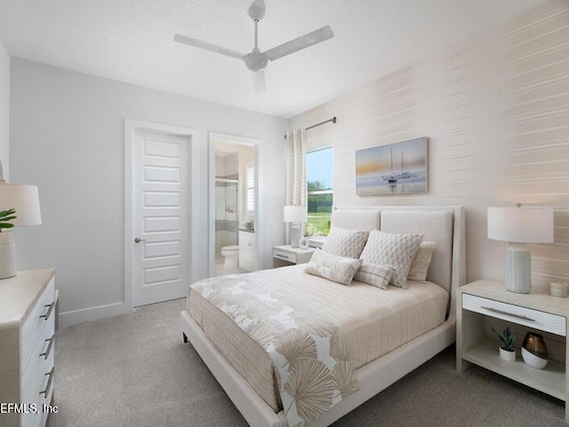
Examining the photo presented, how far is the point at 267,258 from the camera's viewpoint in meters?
4.40

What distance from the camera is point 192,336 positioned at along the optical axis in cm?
219

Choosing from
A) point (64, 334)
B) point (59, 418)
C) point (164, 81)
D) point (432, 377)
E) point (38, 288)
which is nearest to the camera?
point (38, 288)

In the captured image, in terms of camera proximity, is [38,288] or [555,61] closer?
[38,288]

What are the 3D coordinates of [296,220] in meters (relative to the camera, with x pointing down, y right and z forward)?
(0.09, 0.15, 3.91)

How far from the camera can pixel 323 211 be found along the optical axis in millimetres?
4190

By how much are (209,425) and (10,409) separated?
1.00 metres

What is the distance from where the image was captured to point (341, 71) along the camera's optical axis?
10.1 feet

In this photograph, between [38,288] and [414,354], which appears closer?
[38,288]

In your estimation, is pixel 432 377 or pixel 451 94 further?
pixel 451 94

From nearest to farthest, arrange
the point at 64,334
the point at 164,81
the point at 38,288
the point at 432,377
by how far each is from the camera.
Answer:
the point at 38,288
the point at 432,377
the point at 64,334
the point at 164,81

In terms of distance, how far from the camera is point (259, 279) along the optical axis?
2460mm

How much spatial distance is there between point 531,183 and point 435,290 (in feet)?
3.63

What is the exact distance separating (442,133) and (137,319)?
3.77 metres

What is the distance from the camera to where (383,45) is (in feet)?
8.47

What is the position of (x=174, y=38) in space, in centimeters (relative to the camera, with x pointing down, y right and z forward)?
(-119, -75, 183)

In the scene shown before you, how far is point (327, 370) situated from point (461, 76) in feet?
9.05

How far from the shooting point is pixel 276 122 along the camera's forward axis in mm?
4531

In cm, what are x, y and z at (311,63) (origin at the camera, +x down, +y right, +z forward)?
(-156, 27, 287)

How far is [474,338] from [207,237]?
10.2ft

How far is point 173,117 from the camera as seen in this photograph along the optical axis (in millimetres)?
3520

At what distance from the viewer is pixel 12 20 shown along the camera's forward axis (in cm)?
208

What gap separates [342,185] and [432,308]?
1.93 m
